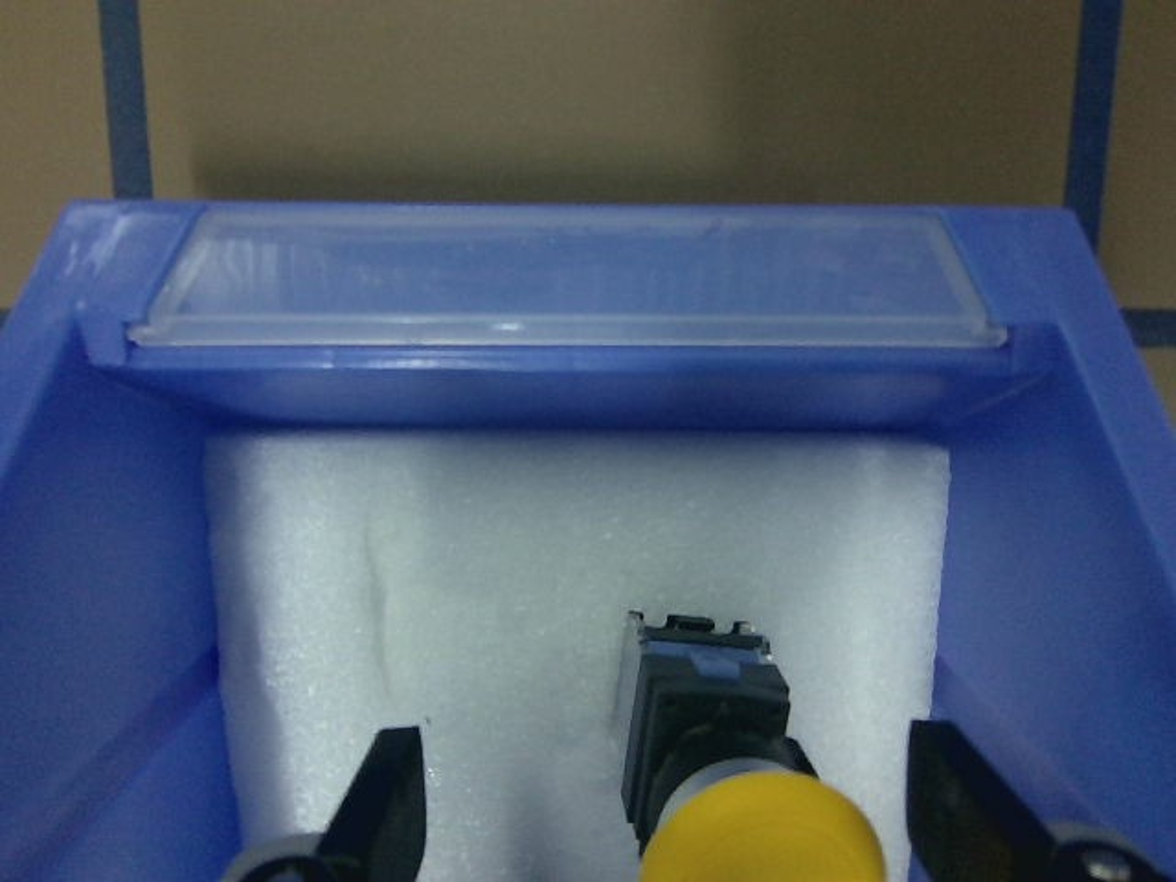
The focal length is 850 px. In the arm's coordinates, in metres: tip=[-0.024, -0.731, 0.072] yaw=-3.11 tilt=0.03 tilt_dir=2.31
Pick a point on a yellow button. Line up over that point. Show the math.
Yellow button: pixel (761, 825)
Where the gripper would land: (659, 749)
Error right in the image ≈ 0.012 m
Error up in the image ≈ 0.006 m (measured in the arm's xy plane; from this camera angle, the point appears below the landing spot)
Image right, in the arm's axes = (cos(yaw), sin(yaw)) = (cos(-3.11), sin(-3.11)) = (-1.000, -0.032)
Image up, in the arm's axes = (-sin(yaw), cos(yaw)) = (0.032, -1.000)
Move = error right × image right + error up × image up = 0.012 × (-1.000, -0.032) + 0.006 × (0.032, -1.000) = (-0.012, -0.006) m
Goal = tip + move = (-0.024, -0.731) + (-0.012, -0.006) = (-0.036, -0.737) m
Distance to move = √((-0.012)² + (-0.006)²) = 0.013 m
Lined up before the move (within 0.02 m)? 0.013 < 0.02, so yes
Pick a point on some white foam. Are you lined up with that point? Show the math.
White foam: pixel (443, 583)
Where the gripper would land: (659, 749)
Error right in the image ≈ -0.046 m
Error up in the image ≈ 0.020 m
Image right, in the arm's axes = (cos(yaw), sin(yaw)) = (cos(-3.11), sin(-3.11)) = (-1.000, -0.032)
Image up, in the arm's axes = (-sin(yaw), cos(yaw)) = (0.032, -1.000)
Move = error right × image right + error up × image up = -0.046 × (-1.000, -0.032) + 0.020 × (0.032, -1.000) = (0.047, -0.019) m
Goal = tip + move = (-0.024, -0.731) + (0.047, -0.019) = (0.023, -0.750) m
Distance to move = √(0.047² + (-0.019)²) = 0.051 m
Lined up (within 0.02 m)? 0.051 ≥ 0.02, so no
